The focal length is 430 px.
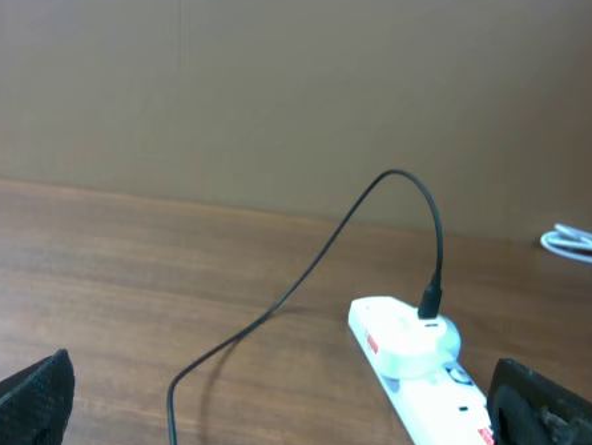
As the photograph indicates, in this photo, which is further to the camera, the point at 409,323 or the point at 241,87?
the point at 241,87

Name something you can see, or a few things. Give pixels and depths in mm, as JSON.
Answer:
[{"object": "plain brown board wall", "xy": [261, 75], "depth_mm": 562}]

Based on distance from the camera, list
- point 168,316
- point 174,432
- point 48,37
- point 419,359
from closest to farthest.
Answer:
1. point 174,432
2. point 419,359
3. point 168,316
4. point 48,37

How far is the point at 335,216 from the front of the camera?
2.086 feet

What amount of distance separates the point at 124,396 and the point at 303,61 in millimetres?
431

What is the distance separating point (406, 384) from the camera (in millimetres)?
316

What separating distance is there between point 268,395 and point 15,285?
0.927 ft

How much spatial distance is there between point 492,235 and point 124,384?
1.704ft

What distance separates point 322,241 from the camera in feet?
1.86

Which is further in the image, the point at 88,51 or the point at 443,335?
the point at 88,51

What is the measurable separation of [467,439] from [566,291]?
0.31 meters

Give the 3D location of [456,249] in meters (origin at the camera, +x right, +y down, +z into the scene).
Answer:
(0.213, 0.036, 0.578)

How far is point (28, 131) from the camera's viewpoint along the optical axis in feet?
2.07

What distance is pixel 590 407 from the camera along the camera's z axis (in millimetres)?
71

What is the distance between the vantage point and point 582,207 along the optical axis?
0.59 metres

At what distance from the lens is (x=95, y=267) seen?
1.514 ft

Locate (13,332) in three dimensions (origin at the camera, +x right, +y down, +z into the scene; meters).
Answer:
(-0.241, 0.094, 0.359)

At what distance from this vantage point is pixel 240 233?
566 mm
